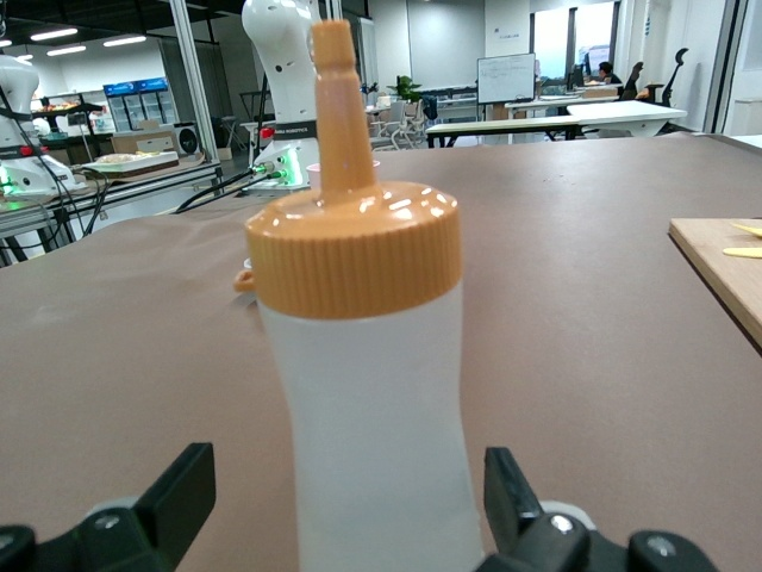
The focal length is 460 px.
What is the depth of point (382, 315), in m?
0.090
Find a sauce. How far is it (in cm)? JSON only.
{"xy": [369, 392], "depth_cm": 9.8}
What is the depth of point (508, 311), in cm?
40.4
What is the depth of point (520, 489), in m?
0.120
